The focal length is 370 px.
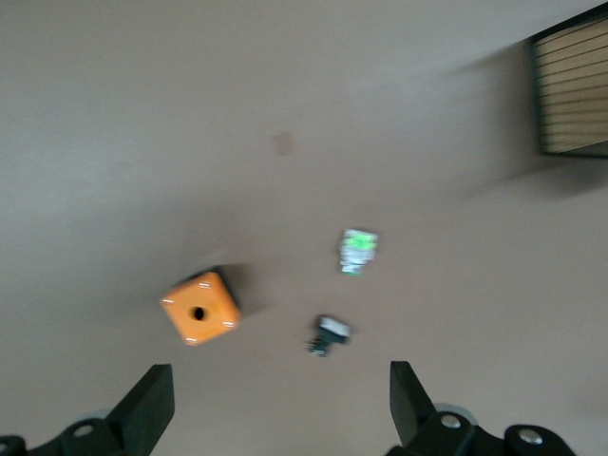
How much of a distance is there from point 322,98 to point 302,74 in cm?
4.0

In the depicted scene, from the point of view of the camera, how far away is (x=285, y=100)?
0.492 metres

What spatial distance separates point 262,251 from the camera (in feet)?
1.784

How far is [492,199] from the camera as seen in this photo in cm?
53.4

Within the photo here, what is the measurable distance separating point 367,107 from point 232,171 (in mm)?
204

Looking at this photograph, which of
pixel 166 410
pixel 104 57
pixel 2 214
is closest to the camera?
pixel 166 410

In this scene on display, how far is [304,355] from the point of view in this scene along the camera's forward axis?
1.935ft

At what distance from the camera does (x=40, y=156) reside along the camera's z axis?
50.0cm

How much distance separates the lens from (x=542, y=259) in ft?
1.837

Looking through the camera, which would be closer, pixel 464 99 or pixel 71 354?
pixel 464 99

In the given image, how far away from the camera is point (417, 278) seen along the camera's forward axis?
1.843 feet

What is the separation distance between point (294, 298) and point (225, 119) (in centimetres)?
27.9

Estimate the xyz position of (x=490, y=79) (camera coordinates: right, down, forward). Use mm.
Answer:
(248, -206, 493)

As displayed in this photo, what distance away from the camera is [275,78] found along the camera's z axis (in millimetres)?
485

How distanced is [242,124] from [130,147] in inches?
6.19

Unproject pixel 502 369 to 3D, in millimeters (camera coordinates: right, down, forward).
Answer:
(324, 228, 607)

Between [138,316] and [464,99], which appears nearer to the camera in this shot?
[464,99]

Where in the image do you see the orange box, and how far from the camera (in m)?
(199,310), 0.510 m
